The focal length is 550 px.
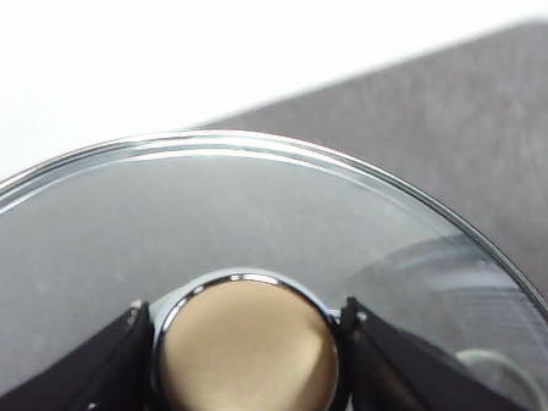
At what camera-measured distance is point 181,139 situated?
0.22 meters

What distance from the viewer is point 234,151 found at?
8.58 inches

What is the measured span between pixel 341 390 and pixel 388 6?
32.39 inches

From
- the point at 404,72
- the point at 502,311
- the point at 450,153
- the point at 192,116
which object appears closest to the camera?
the point at 502,311

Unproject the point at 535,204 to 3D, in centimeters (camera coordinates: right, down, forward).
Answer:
(30.0, -0.1, 65.9)

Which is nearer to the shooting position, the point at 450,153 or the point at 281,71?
the point at 450,153

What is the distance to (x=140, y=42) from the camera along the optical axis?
693mm

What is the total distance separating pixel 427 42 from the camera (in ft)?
3.03

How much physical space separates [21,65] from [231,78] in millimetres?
280

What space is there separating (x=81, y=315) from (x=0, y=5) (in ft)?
1.77

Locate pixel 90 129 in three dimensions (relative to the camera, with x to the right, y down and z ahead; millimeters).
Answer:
(-244, -101, 730)

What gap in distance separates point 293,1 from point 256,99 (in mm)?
147

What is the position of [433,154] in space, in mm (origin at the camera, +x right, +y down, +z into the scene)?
(208, -67, 735)

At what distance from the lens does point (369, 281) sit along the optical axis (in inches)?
7.62

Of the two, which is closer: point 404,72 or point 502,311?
point 502,311

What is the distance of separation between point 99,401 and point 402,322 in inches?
4.52

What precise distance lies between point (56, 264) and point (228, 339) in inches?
3.97

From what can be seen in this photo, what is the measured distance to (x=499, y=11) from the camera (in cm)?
95.3

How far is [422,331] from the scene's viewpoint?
0.18 m

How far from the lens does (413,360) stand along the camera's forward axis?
9.9 cm

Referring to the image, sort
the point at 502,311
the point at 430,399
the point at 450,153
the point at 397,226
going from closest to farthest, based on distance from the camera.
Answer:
the point at 430,399 < the point at 502,311 < the point at 397,226 < the point at 450,153

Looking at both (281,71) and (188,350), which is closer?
(188,350)

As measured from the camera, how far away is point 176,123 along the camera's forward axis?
0.79m
